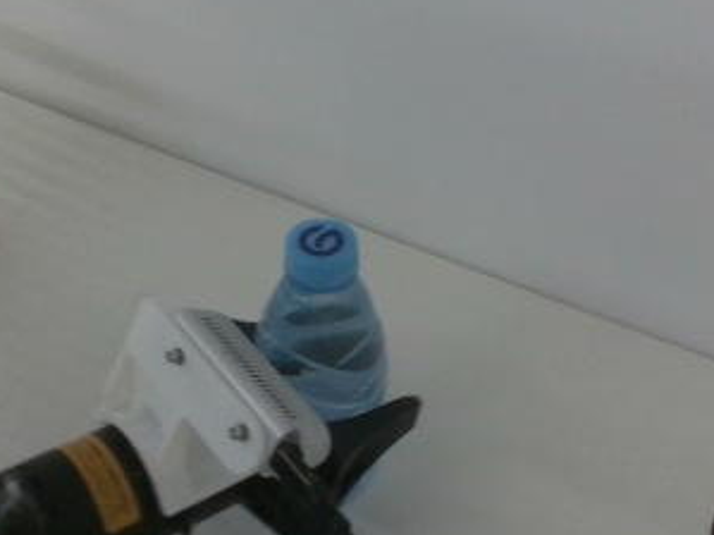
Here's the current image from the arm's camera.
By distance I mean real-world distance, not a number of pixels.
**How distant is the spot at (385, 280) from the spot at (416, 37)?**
16.0 cm

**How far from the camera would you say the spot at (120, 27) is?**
69.7 cm

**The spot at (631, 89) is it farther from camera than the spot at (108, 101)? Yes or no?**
no

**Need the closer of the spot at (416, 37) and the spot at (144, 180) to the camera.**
the spot at (416, 37)

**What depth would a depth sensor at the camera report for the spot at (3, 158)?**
75.5 cm

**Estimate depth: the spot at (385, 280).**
67.3 cm

